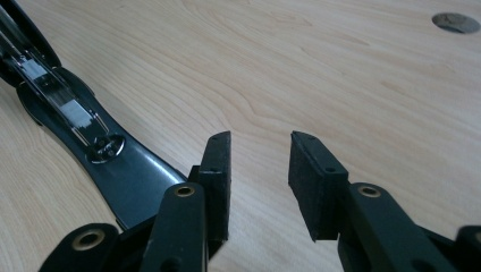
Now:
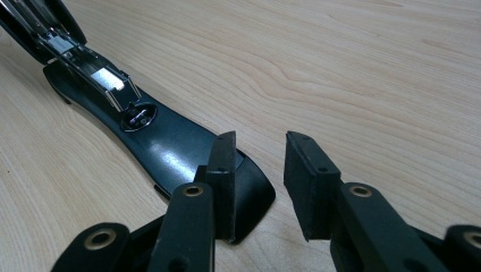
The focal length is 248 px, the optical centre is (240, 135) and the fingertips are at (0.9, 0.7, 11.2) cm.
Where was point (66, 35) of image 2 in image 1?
[40, 59]
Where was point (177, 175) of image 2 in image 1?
[138, 210]
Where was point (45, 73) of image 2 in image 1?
[18, 93]
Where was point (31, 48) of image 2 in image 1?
[2, 70]
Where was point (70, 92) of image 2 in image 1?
[42, 115]
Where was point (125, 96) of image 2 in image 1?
[92, 132]
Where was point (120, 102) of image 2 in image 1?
[87, 138]
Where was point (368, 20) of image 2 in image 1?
[336, 57]
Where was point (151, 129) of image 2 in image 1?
[118, 162]
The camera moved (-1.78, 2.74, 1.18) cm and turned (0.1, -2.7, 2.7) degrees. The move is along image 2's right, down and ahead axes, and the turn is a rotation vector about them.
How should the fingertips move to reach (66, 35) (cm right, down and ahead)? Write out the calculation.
Same point in image 1: (40, 59)
Lens distortion: small
Without the rotation = (40, 59) rotated by (-0.1, 2.7, -2.7) degrees = (56, 71)
Disparity in y = 71 - 35 = 36 px
Pixels from centre = 71 - 135 = -64 px
Depth = (focal length × move down - pixels from centre × move ahead) / disparity = (248 × 2.74 - (-64) × 1.18) / 36 = (679.52 - (-75.52)) / 36 = 755.04 / 36 = 21.0 cm
Right of the camera ≈ -14.9 cm
Down from the camera ≈ -8.6 cm
Offset = (right, down, depth) - fingertips = (-14.9, -8.6, 21.0) - (0.9, 0.7, 11.2) = (-15.8, -9.3, 9.8) cm
Between the fingers? no
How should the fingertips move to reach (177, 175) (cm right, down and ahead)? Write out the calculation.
Same point in image 1: (138, 210)
Lens distortion: small
Without the rotation = (138, 210) rotated by (-0.1, 2.7, -2.7) degrees = (155, 214)
Disparity in y = 214 - 175 = 39 px
Pixels from centre = 214 - 135 = 79 px
Depth = (focal length × move down - pixels from centre × move ahead) / disparity = (248 × 2.74 - 79 × 1.18) / 39 = (679.52 - 93.22) / 39 = 586.3 / 39 = 15.0 cm
Right of the camera = (x - centre x) × depth / focal length = (177 - 240) × 15.0 / 248 = -3.8 cm
Down from the camera = (y - centre y) × depth / focal length = (175 - 135) × 15.0 / 248 = 2.4 cm
Offset = (right, down, depth) - fingertips = (-3.8, 2.4, 15.0) - (0.9, 0.7, 11.2) = (-4.7, 1.7, 3.8) cm
Between the fingers? no
